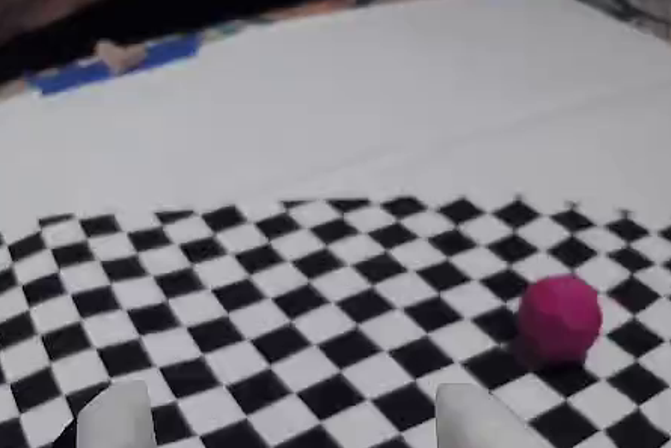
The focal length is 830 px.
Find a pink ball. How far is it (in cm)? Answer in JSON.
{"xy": [560, 314], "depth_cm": 29.8}
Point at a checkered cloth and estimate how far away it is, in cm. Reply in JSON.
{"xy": [293, 332], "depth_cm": 33.6}
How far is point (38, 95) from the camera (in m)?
0.553
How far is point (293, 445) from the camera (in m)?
0.282
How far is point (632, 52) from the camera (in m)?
0.610
